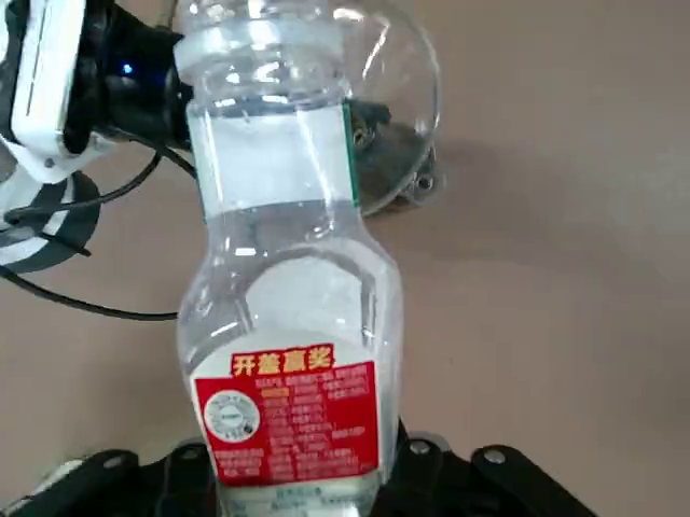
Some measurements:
Is point column 226, row 181 more than 200 mm from where the picture was taken? Reply YES or NO.
NO
Of point column 286, row 479 and point column 137, row 390, is the latter farther from the camera? Reply YES or NO.
YES
I need the actual distance from point column 461, row 259 to point column 261, row 180, not the on-screen one. Tell me briefly.
Close to 486 mm.
